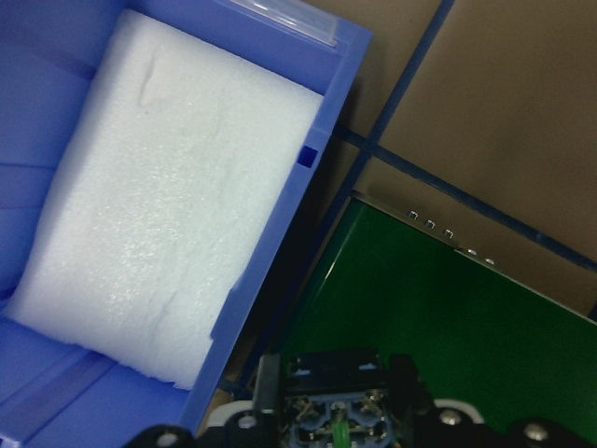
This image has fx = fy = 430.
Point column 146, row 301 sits 34.0cm from the camera.
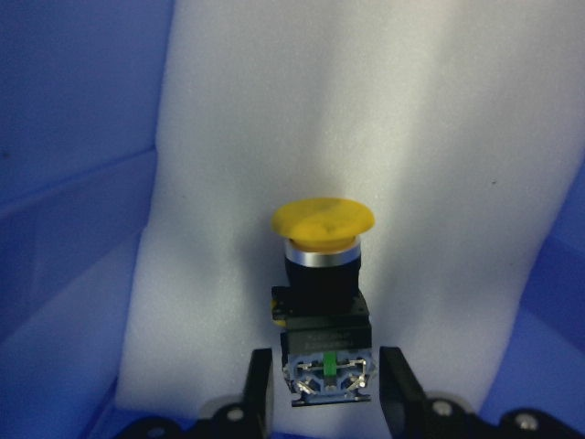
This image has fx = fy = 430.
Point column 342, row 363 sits 16.3cm from the camera.
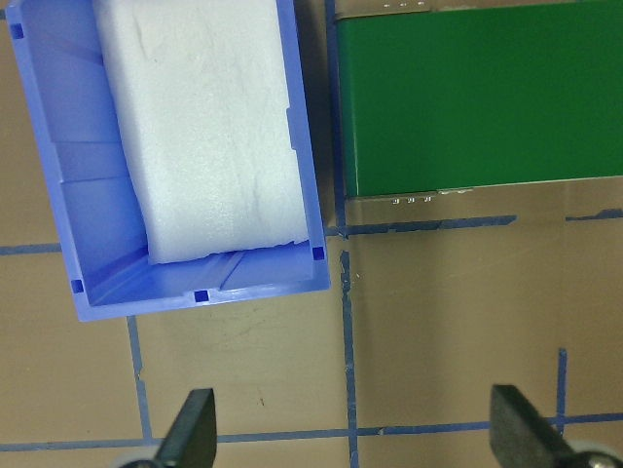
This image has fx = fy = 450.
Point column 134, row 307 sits 35.6cm from the camera.
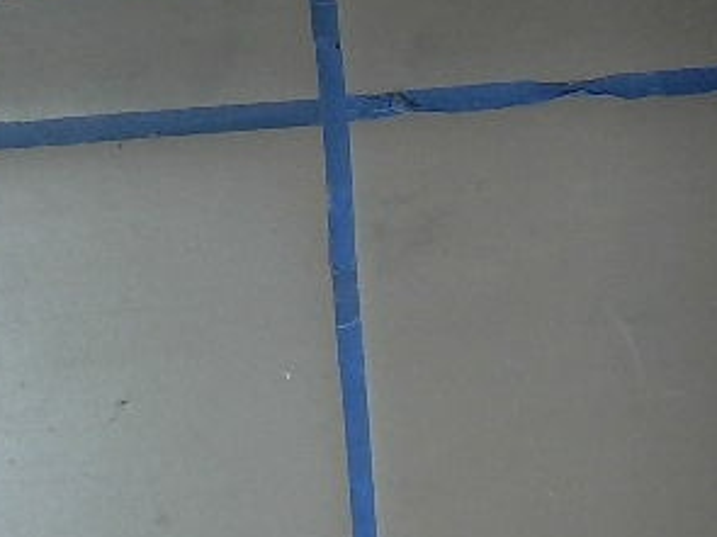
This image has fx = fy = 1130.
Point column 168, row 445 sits 46.1cm from the camera.
